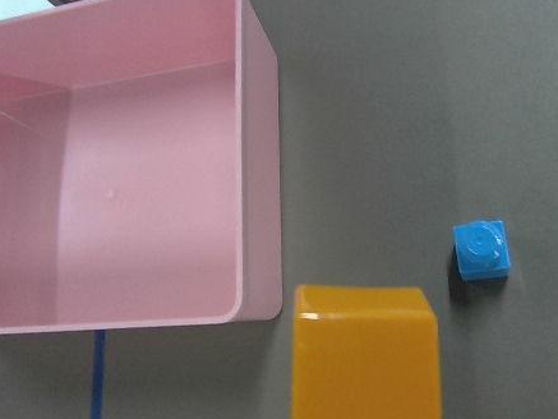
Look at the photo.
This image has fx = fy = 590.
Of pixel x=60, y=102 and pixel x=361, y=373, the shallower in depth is pixel x=361, y=373.
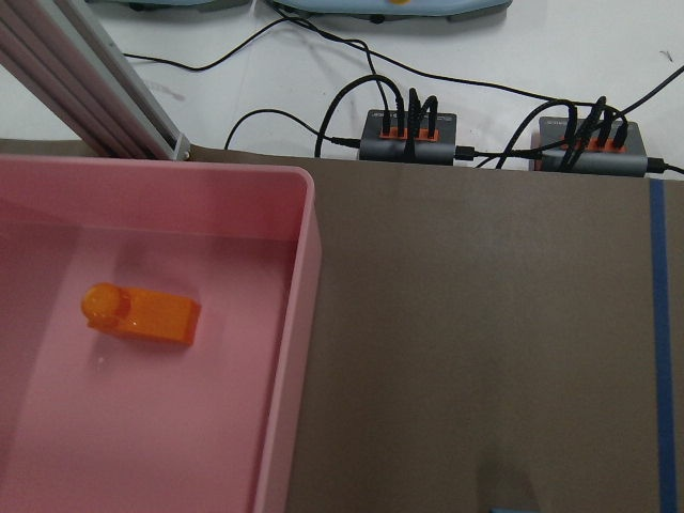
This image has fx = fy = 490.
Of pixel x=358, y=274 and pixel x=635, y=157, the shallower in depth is pixel x=358, y=274.
